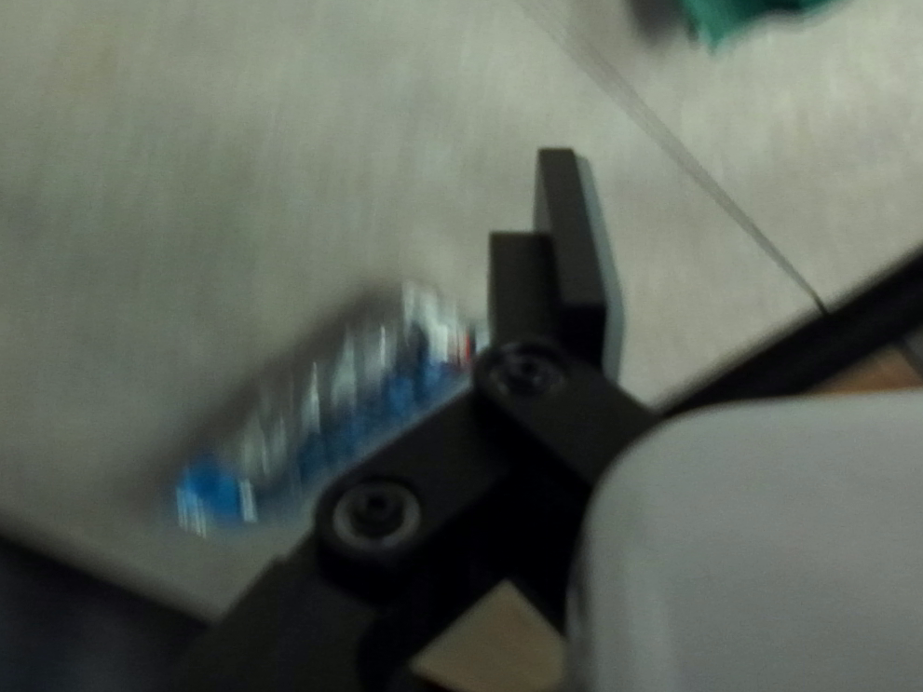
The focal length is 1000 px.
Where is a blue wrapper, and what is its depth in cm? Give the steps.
Pixel: (321, 422)
Opposite edges: (178, 521), (456, 310)
Span in pixels = √((456 - 178)² + (521 - 310)²) = 349 px
Real span ≈ 13.1 cm
Distance from the camera = focal length · real span / span in pixels = 1000 · 13.1 / 349 = 37.5 cm
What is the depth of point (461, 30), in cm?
28.9
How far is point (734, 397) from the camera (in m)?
0.389
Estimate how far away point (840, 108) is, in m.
0.320
